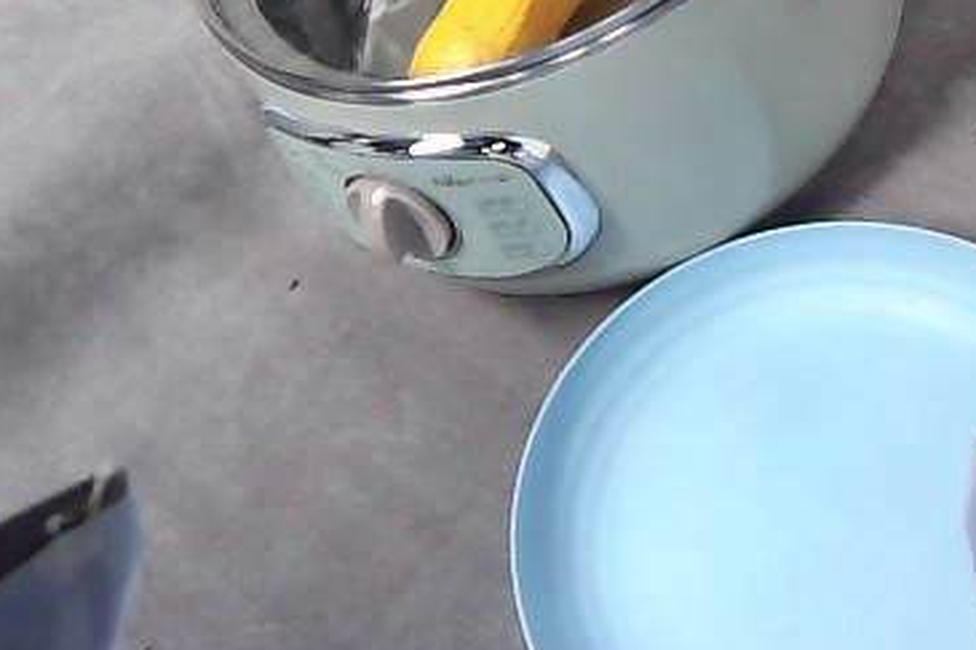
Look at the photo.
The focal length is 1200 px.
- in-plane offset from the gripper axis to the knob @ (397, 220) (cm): 5.4 to the left, 5.5 down
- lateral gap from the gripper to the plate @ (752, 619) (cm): 5.9 to the right
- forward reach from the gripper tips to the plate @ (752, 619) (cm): 19.2
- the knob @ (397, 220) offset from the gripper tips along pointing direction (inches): 10.2
